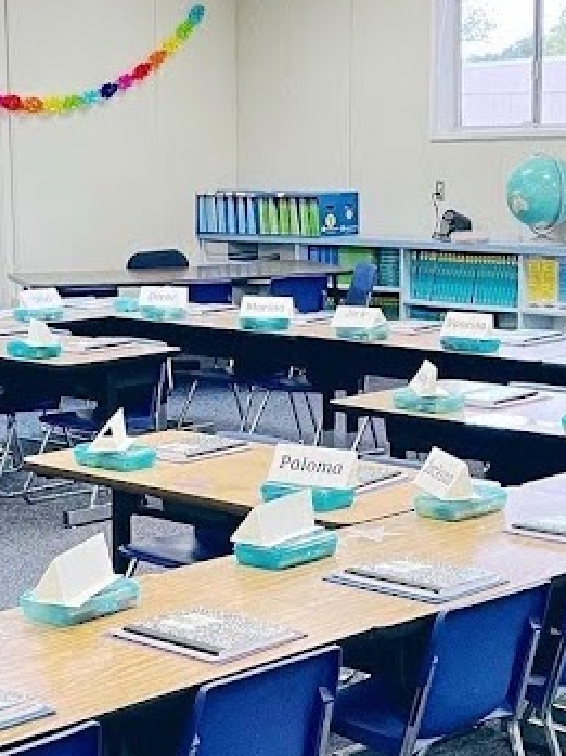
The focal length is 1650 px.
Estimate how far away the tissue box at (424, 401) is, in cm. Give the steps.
Opposite edges: (392, 399), (464, 401)
Actual size ≈ 24.6 cm
Size in pixels = √((464 - 392)² + (401 - 399)²) = 72 px
Distance from the camera = focal length × actual size / size in pixels = 1650 × 24.6 / 72 = 563.8 cm
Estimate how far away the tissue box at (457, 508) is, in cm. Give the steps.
Opposite edges: (417, 513), (504, 490)
Actual size ≈ 22.9 cm
Size in pixels = √((504 - 417)² + (513 - 490)²) = 90 px
Distance from the camera = focal length × actual size / size in pixels = 1650 × 22.9 / 90 = 419.8 cm
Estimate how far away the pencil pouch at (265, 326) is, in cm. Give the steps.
Opposite edges: (240, 324), (290, 325)
Actual size ≈ 24.0 cm
Size in pixels = √((290 - 240)² + (325 - 324)²) = 50 px
Distance from the camera = focal length × actual size / size in pixels = 1650 × 24.0 / 50 = 792.0 cm
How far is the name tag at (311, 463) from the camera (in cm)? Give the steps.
Opposite edges: (270, 462), (357, 472)
Actual size ≈ 23.3 cm
Size in pixels = √((357 - 270)² + (472 - 462)²) = 88 px
Distance from the camera = focal length × actual size / size in pixels = 1650 × 23.3 / 88 = 436.9 cm
